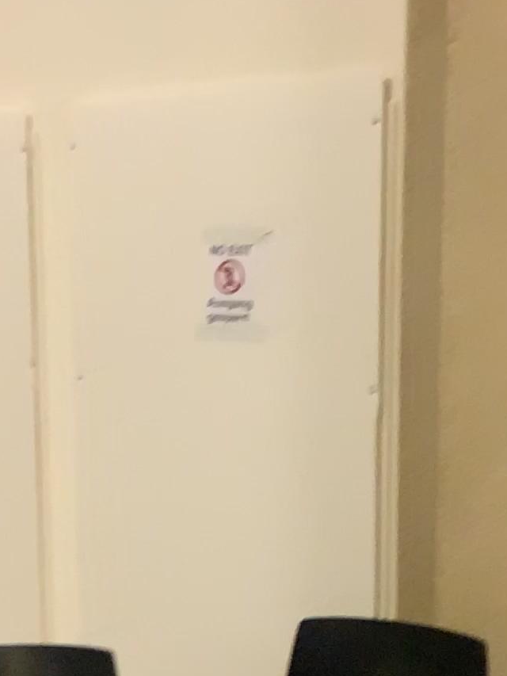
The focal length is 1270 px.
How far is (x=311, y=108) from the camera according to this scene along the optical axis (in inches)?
155

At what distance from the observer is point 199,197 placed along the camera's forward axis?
4155 mm

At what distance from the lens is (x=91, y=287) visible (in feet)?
14.4

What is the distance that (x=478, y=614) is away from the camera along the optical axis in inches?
105

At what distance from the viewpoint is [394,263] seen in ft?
11.3

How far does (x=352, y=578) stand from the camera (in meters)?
3.87

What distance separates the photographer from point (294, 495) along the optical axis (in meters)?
3.99

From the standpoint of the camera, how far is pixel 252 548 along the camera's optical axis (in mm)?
4086

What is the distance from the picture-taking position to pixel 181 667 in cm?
426

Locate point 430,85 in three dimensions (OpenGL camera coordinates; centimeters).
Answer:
(36, 51, -266)

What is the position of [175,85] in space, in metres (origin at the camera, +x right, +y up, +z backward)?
(-0.25, 0.80, -4.21)
